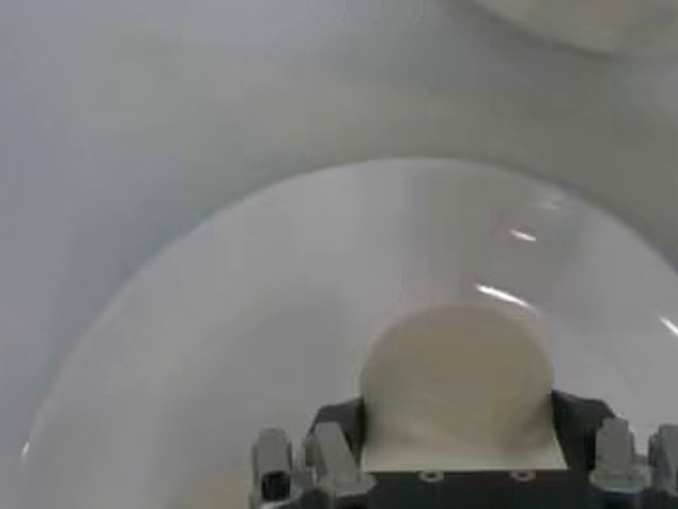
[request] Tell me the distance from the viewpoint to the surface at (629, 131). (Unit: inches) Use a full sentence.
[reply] The surface at (629, 131) has a depth from the camera of 11.0 inches.
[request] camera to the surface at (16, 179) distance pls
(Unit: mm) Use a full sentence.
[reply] The distance between the lens and the surface at (16, 179) is 274 millimeters.
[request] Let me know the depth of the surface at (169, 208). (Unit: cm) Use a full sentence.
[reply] Measured from the camera, the surface at (169, 208) is 27.4 centimeters away.
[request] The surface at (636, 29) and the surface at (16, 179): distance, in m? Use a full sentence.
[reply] The straight-line distance between the surface at (636, 29) and the surface at (16, 179) is 0.278 meters.
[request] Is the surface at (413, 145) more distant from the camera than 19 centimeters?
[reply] yep
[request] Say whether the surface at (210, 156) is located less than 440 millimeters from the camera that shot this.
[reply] yep
